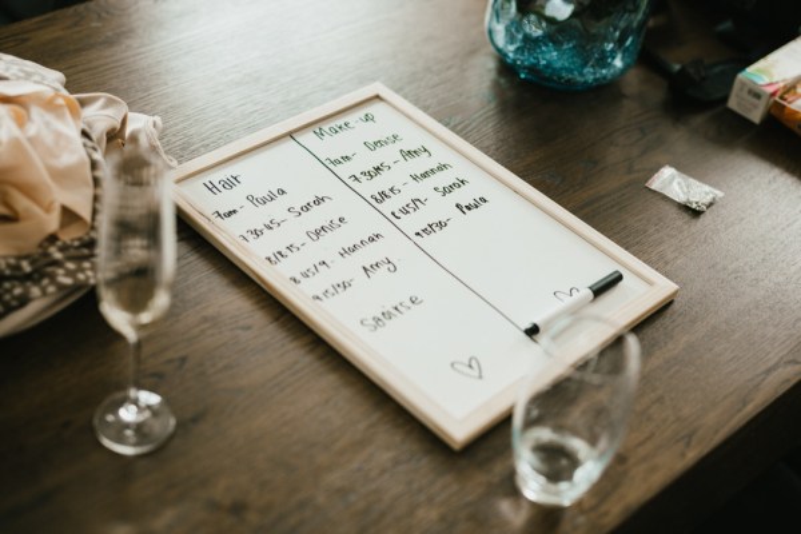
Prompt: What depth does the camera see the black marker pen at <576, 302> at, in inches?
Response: Around 45in.

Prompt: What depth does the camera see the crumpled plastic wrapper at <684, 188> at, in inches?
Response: Around 53in.

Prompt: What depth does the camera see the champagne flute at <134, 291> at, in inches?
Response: Around 39in.

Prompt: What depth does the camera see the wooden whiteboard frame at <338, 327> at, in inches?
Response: Around 43in.

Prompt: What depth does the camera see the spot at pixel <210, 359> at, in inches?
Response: Around 43in.

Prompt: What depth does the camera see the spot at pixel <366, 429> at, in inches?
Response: Around 41in.

